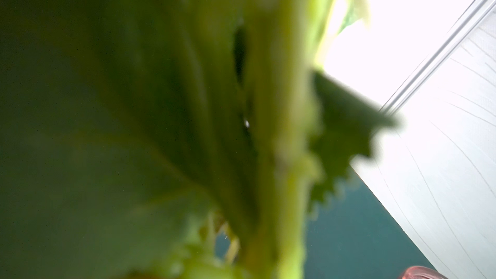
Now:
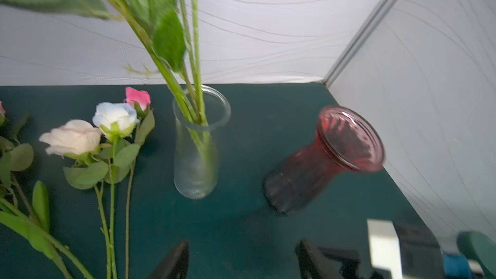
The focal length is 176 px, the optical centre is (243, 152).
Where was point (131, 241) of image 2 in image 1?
out of view
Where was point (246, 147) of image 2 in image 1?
hidden
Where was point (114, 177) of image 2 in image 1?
out of view
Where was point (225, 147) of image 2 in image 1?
hidden
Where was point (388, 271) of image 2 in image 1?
moved
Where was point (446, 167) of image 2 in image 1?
out of view
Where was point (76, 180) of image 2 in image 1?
out of view
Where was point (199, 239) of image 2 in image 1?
out of view
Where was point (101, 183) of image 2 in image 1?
out of view
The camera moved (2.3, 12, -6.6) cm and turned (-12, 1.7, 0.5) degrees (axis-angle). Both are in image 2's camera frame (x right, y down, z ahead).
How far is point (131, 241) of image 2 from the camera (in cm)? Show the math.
Match in image 1: out of view, so can't triangulate
Depth by eye ≈ 28.7 cm
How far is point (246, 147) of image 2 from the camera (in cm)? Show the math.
Match in image 1: hidden, so can't triangulate
Depth by eye ≈ 44.1 cm
